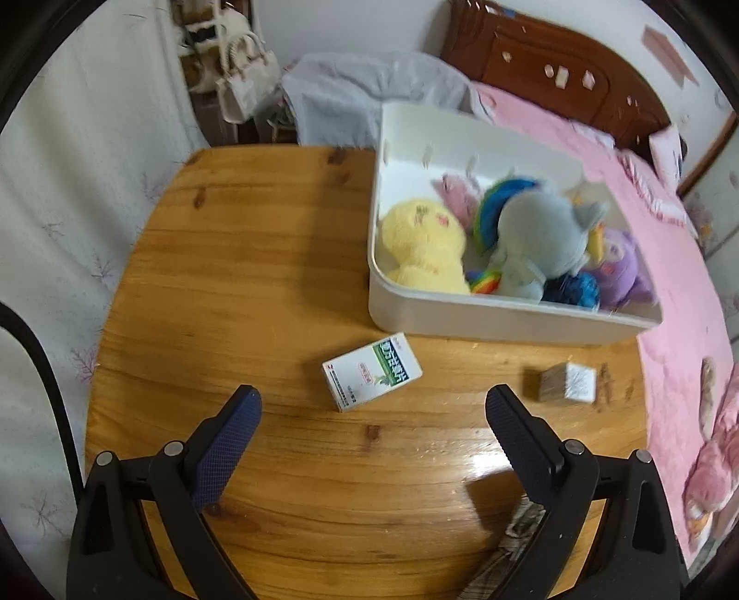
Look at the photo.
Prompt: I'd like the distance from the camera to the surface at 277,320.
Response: Approximately 22.8 centimetres.

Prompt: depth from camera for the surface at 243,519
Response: That's 15.8 centimetres.

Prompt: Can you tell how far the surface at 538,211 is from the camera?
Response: The camera is 17.9 centimetres from the surface at 538,211.

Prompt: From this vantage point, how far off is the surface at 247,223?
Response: Its depth is about 26.5 centimetres.

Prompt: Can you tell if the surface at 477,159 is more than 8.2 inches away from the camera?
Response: yes

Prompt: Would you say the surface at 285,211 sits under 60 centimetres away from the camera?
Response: yes

